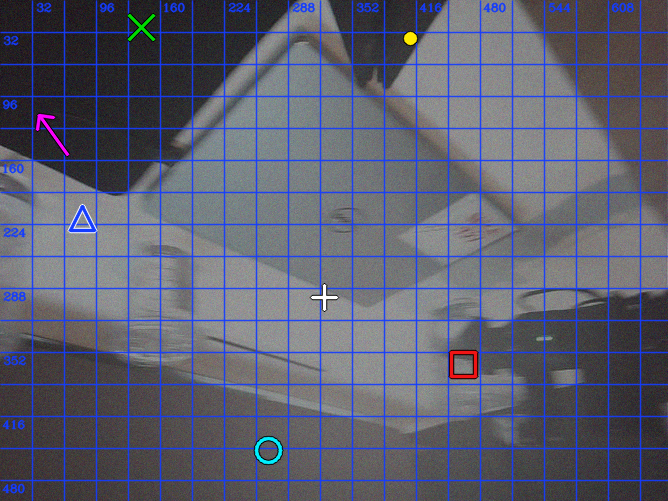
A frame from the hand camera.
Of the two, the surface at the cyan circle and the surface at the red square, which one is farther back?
The surface at the cyan circle
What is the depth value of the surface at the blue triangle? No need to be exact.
477 millimetres
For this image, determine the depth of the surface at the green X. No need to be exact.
314 millimetres
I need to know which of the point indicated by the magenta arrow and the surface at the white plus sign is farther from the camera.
The surface at the white plus sign
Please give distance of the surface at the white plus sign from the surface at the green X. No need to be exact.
411 millimetres
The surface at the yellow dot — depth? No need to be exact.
82 millimetres
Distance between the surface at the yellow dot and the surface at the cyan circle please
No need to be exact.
879 millimetres
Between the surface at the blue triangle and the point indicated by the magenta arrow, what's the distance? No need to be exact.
134 millimetres
